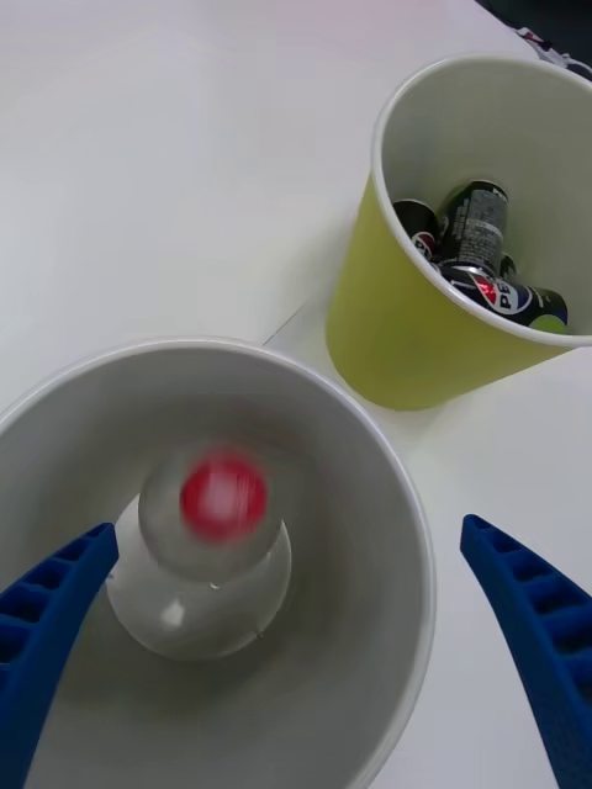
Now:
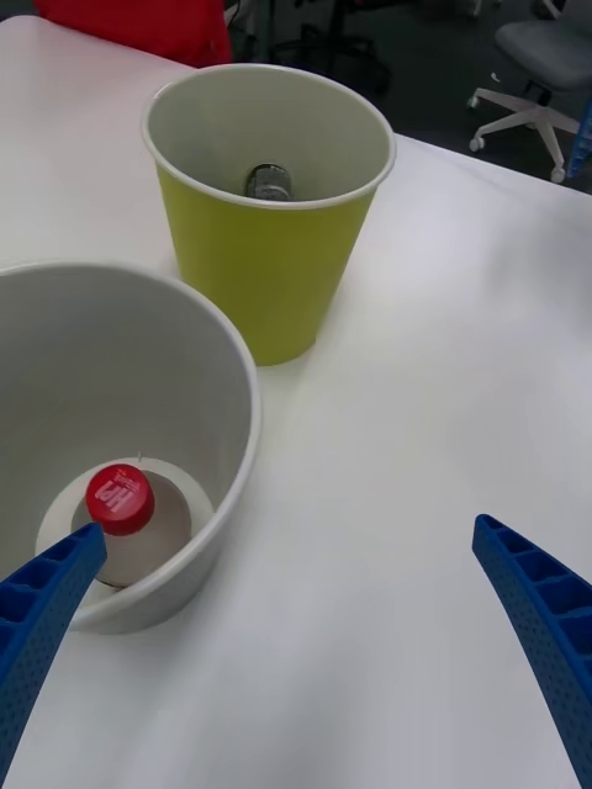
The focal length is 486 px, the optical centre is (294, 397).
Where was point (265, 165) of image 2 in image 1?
[486, 185]
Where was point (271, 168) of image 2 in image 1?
[493, 192]
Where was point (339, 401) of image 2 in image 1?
[451, 471]
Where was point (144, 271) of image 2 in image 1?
[332, 385]
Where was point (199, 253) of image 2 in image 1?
[379, 304]
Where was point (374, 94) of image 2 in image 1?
out of view
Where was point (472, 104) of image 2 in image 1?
out of view
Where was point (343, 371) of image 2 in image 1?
[467, 436]
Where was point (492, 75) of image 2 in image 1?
out of view
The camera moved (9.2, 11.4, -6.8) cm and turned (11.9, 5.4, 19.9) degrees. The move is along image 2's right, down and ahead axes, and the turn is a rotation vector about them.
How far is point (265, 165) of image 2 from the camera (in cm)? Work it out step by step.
In image 1: (486, 185)
Lens distortion: small
Without the rotation = (486, 185) rotated by (-11.9, -5.4, -19.9) degrees = (365, 260)
Disparity in x = 365 − 265 = 100 px
Pixels from centre = 365 − 294 = 71 px
Depth = (focal length × move right − pixels from centre × move ahead) / disparity = (486 × 9.2 − 71 × (-6.8)) / 100 = (4471.2 − (-482.8)) / 100 = 4954 / 100 = 49.5 cm
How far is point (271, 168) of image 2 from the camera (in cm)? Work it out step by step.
In image 1: (493, 192)
Lens distortion: small
Without the rotation = (493, 192) rotated by (-11.9, -5.4, -19.9) degrees = (374, 263)
Disparity in x = 374 − 271 = 103 px
Pixels from centre = 374 − 294 = 80 px
Depth = (focal length × move right − pixels from centre × move ahead) / disparity = (486 × 9.2 − 80 × (-6.8)) / 103 = (4471.2 − (-544)) / 103 = 5015.2 / 103 = 48.7 cm
